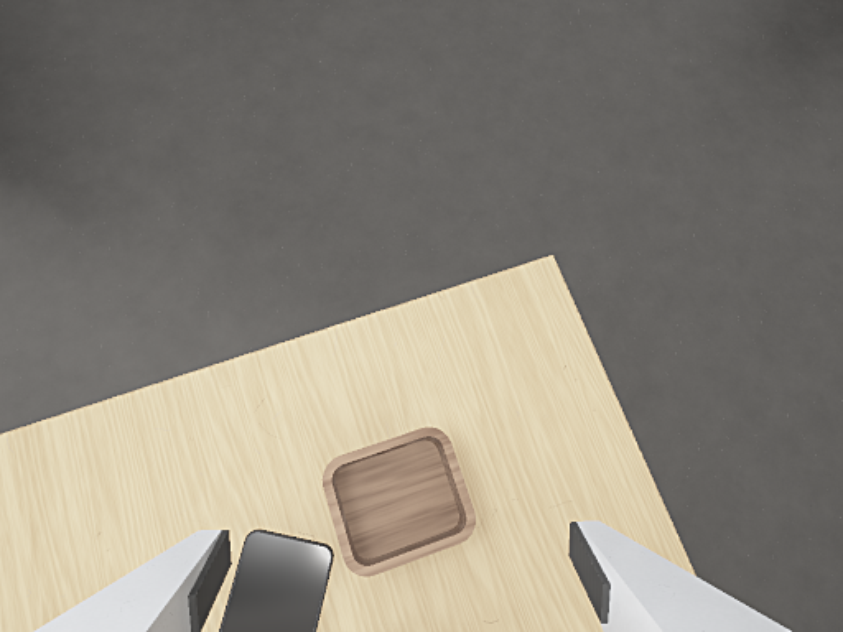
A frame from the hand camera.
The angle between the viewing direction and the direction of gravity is 17 degrees.
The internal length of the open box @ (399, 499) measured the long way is 0.086 m.
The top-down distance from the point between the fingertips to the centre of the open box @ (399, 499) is 0.009 m.
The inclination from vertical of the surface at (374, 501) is 90 degrees.
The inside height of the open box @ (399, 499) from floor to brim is 0.041 m.
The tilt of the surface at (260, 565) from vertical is 90 degrees.
